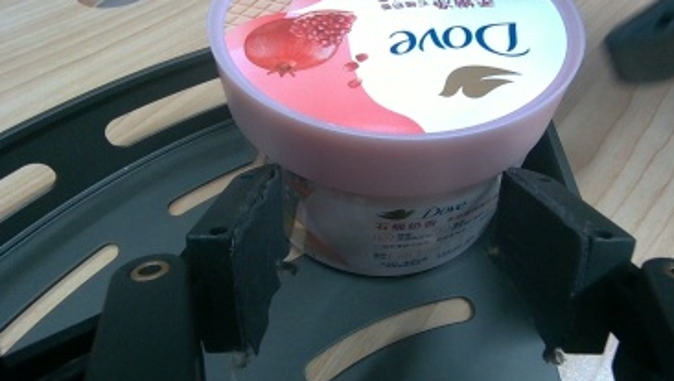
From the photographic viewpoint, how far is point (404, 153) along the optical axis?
0.085 meters

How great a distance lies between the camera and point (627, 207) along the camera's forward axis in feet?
0.500

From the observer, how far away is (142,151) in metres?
0.163

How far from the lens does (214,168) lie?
165 mm

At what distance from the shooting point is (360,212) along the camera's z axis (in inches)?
3.63

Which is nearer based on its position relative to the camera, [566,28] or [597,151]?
[566,28]

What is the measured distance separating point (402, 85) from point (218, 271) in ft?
0.181

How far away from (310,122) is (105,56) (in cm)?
18.3

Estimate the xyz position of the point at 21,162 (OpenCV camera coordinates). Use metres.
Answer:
(-0.103, -0.009, 0.134)

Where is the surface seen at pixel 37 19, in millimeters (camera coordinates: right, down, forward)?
(-173, -99, 235)

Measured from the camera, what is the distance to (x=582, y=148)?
0.556ft

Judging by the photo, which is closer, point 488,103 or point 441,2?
point 488,103

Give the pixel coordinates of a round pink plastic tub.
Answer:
(396, 80)

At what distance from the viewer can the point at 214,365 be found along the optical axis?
11.5cm

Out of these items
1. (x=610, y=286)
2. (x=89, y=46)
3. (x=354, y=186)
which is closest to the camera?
(x=610, y=286)

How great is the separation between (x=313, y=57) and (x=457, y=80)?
3.4cm

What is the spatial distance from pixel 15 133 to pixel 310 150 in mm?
103

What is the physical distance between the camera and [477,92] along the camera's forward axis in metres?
0.088
